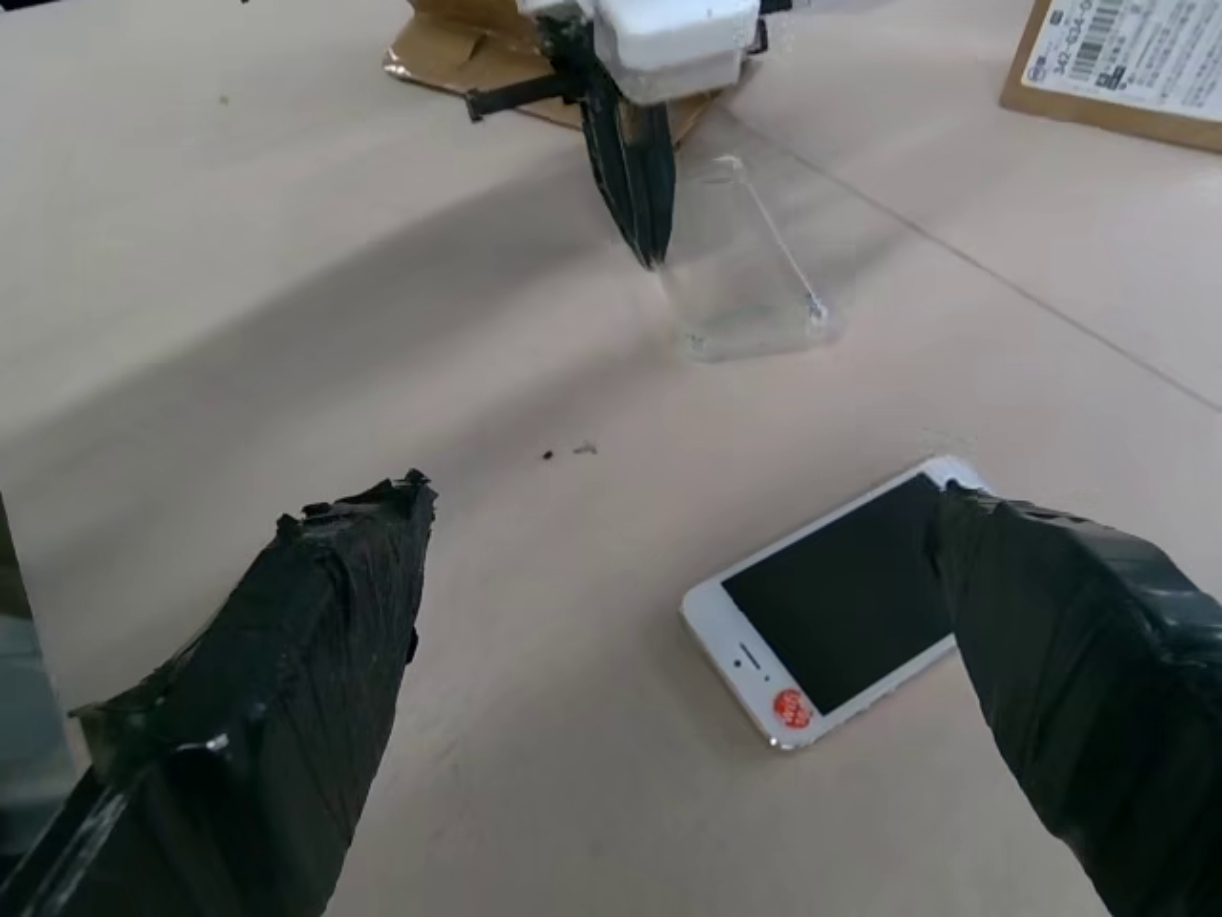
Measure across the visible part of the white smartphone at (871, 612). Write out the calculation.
Actual span ≈ 5.5 cm
Opposite edges: (815, 521), (912, 677)
Span in pixels = √((912 - 815)² + (677 - 521)²) = 184 px
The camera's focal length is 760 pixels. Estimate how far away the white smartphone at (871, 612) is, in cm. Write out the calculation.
Depth = focal length × actual span / span in pixels = 760 × 5.5 / 184 = 22.7 cm
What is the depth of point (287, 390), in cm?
29.3
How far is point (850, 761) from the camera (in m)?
0.20
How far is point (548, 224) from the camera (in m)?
0.36
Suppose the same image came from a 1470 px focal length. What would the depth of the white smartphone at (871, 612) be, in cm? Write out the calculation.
Depth = focal length × actual span / span in pixels = 1470 × 5.5 / 184 = 43.9 cm
